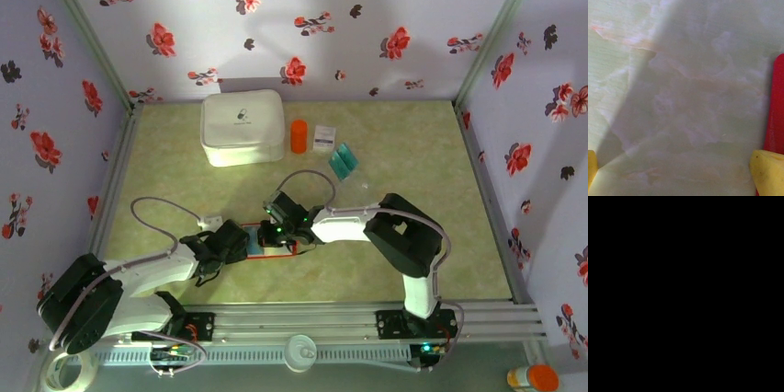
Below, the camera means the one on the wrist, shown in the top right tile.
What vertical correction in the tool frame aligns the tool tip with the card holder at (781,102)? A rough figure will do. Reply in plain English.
Looking through the wrist camera, the vertical separation between the gripper's forward line and the card holder at (781,102) is 2 centimeters up.
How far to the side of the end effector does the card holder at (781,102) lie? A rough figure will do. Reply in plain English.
Laterally, the card holder at (781,102) lies away from the gripper tips by 6 centimeters right.
